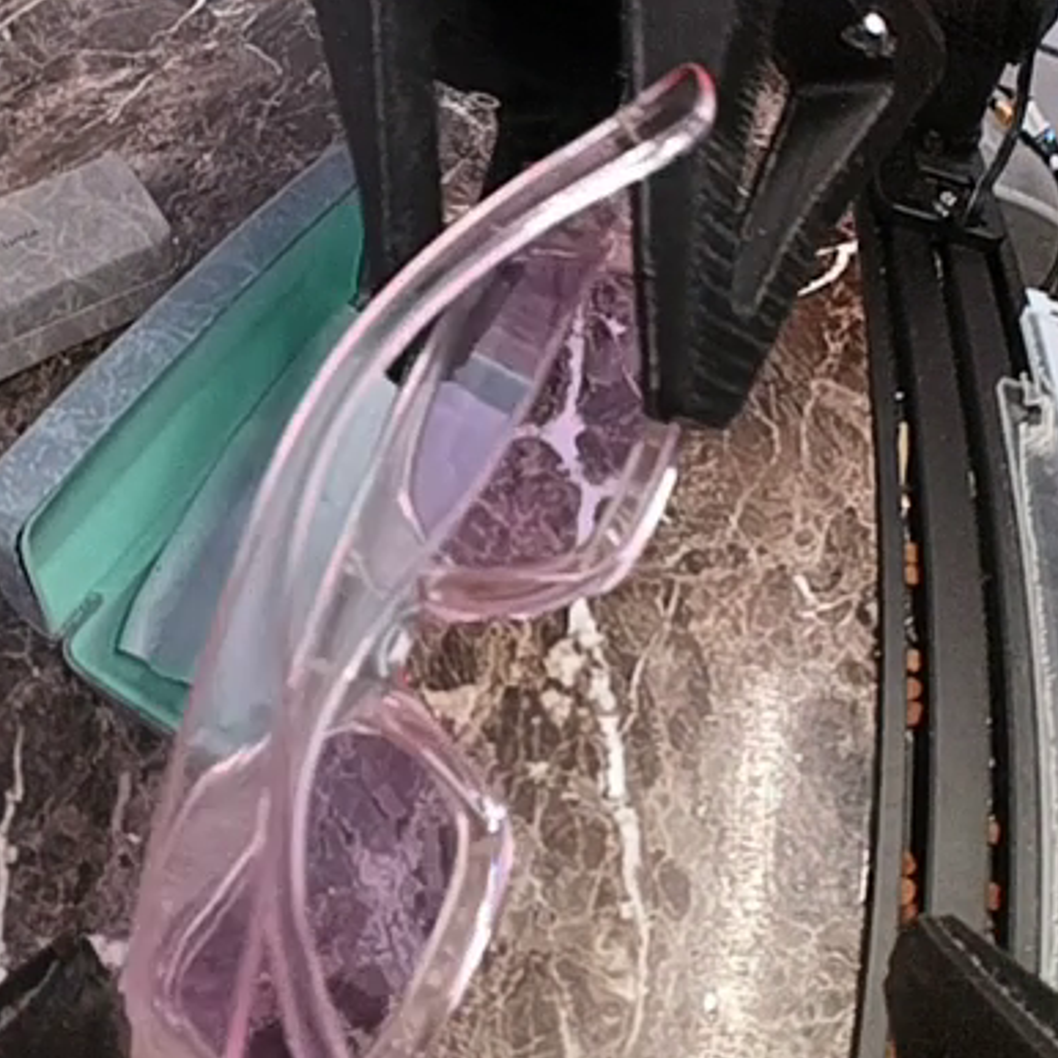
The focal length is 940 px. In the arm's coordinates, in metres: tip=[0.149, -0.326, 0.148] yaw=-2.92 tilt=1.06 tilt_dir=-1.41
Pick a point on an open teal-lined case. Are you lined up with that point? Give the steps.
Open teal-lined case: at (226, 450)
Spot straight below the gripper: (447, 1049)
Error right in the picture: about -0.071 m
Error up in the picture: about 0.165 m
Picture right, in the arm's axes = (cos(yaw), sin(yaw)) = (cos(-2.92), sin(-2.92)) = (-0.976, -0.220)
Picture up, in the arm's axes = (-sin(yaw), cos(yaw)) = (0.220, -0.976)
Move = error right * picture right + error up * picture up = -0.071 * (-0.976, -0.220) + 0.165 * (0.220, -0.976) = (0.106, -0.145) m
Target = tip + move = (0.149, -0.326) + (0.106, -0.145) = (0.255, -0.471) m
Length of the move = sqrt(0.106^2 + (-0.145)^2) = 0.180 m
Lined up (within 0.02 m)? 0.180 >= 0.02, so no
